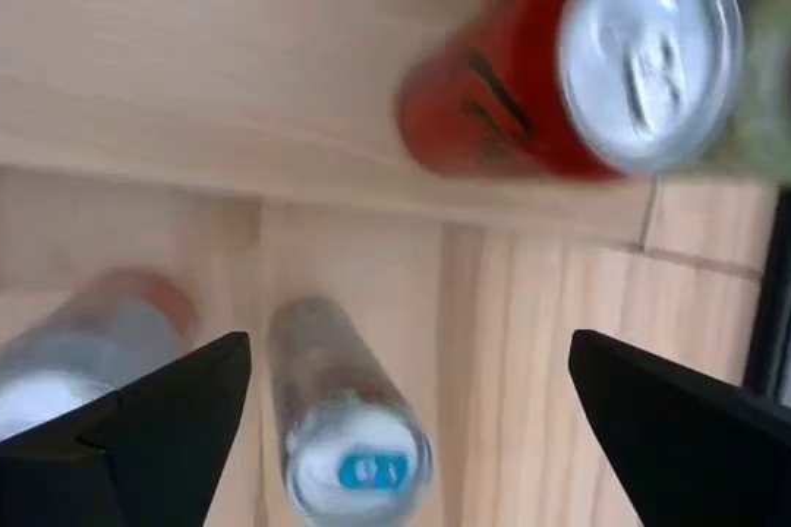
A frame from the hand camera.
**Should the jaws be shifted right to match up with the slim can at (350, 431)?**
no

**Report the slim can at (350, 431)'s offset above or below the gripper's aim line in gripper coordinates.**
down by 1.9 inches

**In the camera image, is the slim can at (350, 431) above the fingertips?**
no

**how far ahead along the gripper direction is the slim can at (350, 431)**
1.2 inches

